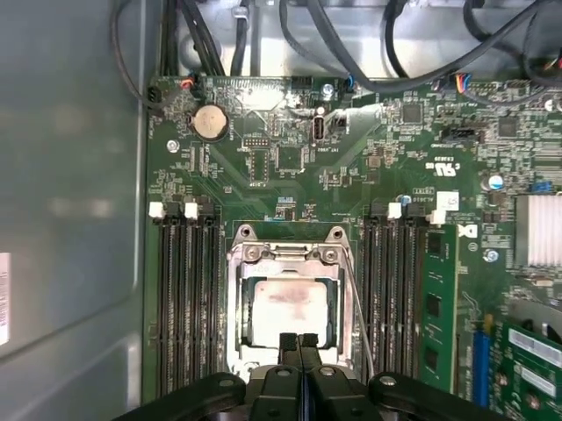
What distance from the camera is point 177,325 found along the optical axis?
21.1cm

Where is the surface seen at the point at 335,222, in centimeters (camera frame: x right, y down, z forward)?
(3.5, 0.5, 21.2)

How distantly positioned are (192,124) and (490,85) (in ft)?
0.597

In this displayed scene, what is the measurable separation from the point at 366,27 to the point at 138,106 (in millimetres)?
154

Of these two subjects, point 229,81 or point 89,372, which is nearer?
point 89,372

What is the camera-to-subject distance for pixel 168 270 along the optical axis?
8.31 inches

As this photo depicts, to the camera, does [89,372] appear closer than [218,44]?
Yes

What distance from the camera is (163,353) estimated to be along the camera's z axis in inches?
8.33

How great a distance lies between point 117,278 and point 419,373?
0.590 feet

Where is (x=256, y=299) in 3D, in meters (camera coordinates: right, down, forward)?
(-0.013, 0.050, 0.204)

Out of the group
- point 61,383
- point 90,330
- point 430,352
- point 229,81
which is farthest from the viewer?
point 229,81

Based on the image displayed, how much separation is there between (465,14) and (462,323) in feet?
0.598

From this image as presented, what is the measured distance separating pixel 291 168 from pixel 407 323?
4.55 inches

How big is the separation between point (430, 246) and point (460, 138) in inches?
2.74

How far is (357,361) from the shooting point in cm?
21.0

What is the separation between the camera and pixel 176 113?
21.5 cm

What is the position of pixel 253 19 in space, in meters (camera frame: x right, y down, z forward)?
(-0.017, -0.129, 0.228)

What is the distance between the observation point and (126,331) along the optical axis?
0.200m

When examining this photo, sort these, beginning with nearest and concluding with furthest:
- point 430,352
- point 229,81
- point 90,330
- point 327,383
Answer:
point 327,383 → point 90,330 → point 430,352 → point 229,81

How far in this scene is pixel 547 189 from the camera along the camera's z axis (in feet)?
0.667

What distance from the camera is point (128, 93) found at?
0.194 meters

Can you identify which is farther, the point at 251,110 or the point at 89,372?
the point at 251,110

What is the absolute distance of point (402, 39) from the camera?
0.736ft
